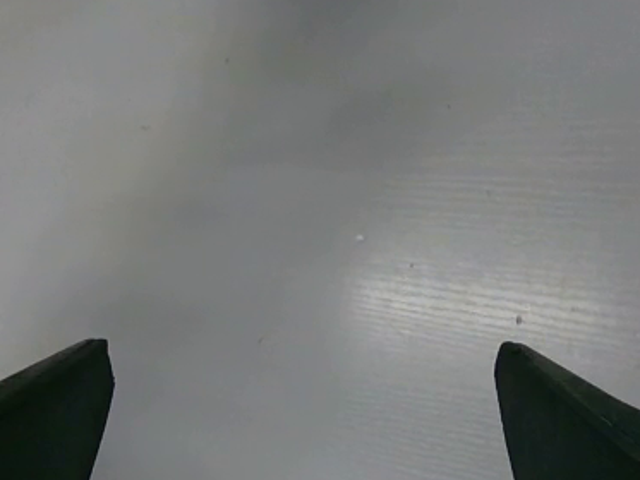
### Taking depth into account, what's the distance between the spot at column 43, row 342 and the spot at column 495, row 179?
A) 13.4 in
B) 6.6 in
A) 13.4 in

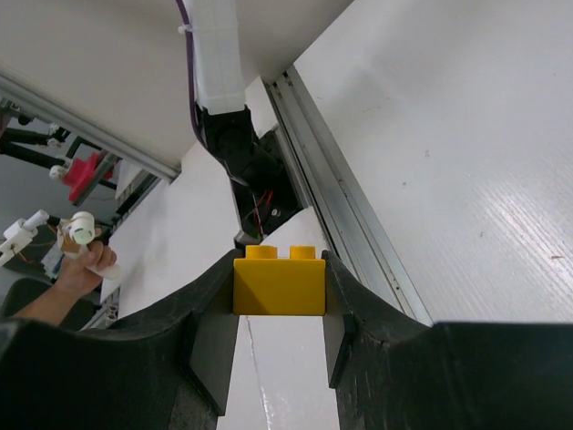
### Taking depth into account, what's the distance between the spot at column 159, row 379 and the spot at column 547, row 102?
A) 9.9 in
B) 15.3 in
B) 15.3 in

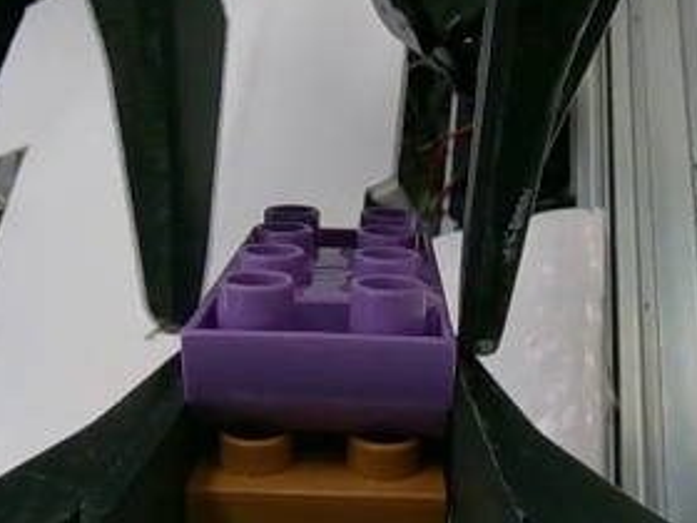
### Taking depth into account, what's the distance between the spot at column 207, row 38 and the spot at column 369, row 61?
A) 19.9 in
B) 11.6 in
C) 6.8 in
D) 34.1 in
A) 19.9 in

